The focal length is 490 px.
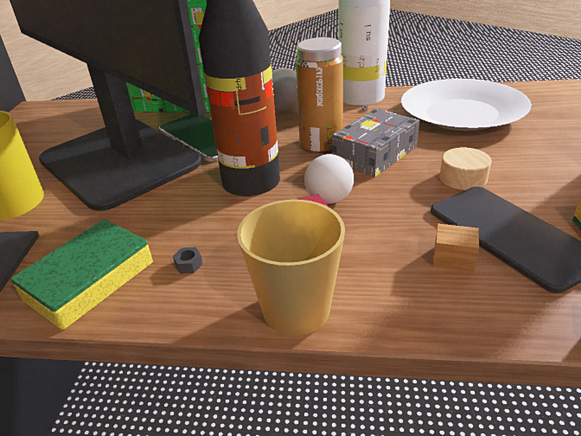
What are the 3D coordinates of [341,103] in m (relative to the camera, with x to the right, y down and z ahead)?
(0.066, -0.151, 0.654)

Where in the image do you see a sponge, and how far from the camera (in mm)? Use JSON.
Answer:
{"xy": [82, 272], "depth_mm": 459}

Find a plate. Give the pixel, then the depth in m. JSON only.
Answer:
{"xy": [466, 104], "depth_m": 0.773}

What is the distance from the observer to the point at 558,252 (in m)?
0.483

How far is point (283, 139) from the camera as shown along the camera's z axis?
2.379 feet

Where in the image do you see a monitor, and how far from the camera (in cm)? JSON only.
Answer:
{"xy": [135, 57], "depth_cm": 50.1}

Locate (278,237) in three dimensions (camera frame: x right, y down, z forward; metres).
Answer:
(-0.011, 0.017, 0.442)

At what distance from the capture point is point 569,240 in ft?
1.629

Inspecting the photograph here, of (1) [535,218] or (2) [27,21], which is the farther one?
(2) [27,21]

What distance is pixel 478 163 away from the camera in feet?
1.908

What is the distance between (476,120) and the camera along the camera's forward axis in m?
0.725

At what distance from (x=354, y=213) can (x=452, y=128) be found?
240 millimetres

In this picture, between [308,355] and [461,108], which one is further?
[461,108]

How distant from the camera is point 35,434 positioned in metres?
0.971

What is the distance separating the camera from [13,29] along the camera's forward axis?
7.765ft

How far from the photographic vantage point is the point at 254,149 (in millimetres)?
571

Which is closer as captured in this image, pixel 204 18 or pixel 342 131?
pixel 204 18

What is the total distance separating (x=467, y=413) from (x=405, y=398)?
0.396ft

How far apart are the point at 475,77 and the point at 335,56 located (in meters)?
2.086

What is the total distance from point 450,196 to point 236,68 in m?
0.277
